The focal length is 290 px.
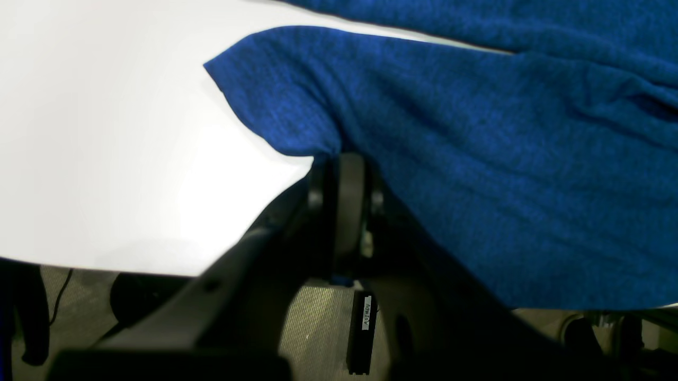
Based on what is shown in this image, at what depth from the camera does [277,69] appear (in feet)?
0.39

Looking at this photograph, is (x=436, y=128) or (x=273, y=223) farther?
(x=436, y=128)

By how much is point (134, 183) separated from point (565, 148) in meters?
0.19

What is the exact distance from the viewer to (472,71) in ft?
0.43

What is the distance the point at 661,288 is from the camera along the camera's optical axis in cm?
14.2

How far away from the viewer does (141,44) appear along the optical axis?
0.11 meters

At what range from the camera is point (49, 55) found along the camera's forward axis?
0.340ft

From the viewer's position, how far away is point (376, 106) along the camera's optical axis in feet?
0.41

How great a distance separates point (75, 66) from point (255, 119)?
0.07 m

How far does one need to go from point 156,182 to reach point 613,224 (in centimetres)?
20.7

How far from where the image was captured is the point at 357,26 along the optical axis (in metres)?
0.12

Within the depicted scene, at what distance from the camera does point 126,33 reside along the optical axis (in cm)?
10.7

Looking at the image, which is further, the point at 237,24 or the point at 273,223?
the point at 237,24

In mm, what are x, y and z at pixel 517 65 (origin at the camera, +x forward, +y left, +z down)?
(131, -79, -58)

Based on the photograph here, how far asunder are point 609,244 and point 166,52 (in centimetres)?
21.4

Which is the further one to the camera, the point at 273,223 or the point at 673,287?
the point at 673,287

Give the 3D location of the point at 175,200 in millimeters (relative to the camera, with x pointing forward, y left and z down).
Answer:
(113, 66, 3)

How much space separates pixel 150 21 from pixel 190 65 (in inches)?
0.83

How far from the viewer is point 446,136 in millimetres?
128

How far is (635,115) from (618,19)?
47mm

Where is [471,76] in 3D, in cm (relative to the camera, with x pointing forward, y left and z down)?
(13.0, -5.7, -5.3)
